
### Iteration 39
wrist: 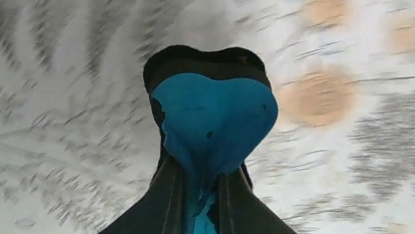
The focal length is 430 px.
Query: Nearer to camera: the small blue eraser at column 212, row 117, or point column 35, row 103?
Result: small blue eraser at column 212, row 117
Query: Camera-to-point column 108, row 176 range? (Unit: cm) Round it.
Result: 19

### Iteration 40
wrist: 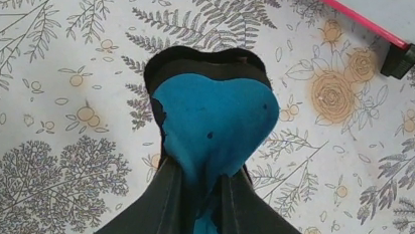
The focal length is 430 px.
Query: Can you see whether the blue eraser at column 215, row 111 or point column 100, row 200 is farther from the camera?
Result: point column 100, row 200
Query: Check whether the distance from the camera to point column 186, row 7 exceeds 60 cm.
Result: No
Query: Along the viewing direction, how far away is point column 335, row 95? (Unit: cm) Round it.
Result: 35
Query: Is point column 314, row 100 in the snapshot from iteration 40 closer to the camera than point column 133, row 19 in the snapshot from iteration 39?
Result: No
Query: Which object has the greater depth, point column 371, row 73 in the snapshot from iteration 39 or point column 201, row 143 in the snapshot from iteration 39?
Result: point column 371, row 73 in the snapshot from iteration 39
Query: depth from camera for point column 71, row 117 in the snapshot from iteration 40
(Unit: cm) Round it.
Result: 29
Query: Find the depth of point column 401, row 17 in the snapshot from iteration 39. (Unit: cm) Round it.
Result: 17
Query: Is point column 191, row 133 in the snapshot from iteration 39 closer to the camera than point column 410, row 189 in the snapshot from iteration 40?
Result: Yes
